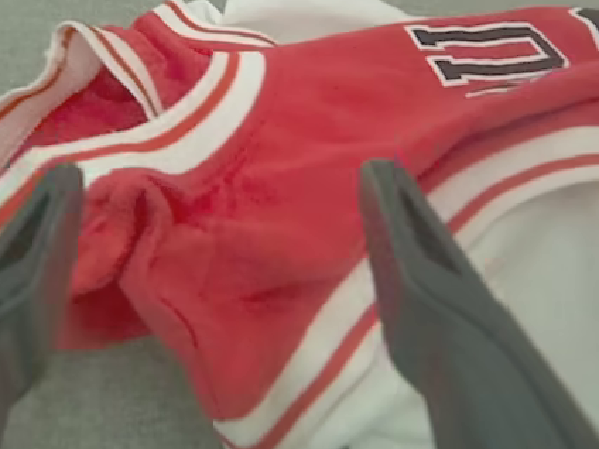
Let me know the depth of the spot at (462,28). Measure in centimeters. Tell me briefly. Measured from the camera, the spot at (462,28) is 25.3cm away.
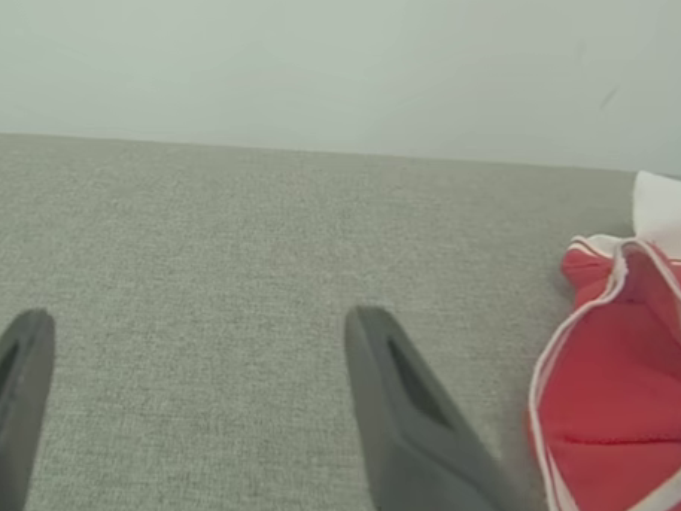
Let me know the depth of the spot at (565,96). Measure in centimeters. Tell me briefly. Measured from the camera, the spot at (565,96) is 62.9cm away.
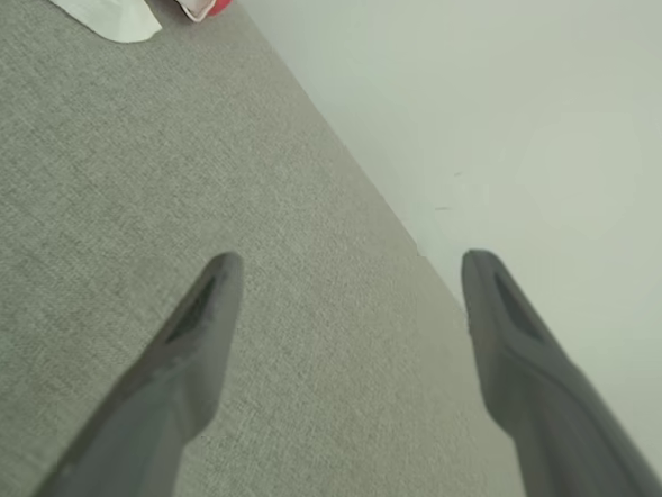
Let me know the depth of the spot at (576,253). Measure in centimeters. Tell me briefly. Measured from the camera, the spot at (576,253) is 67.7cm away.
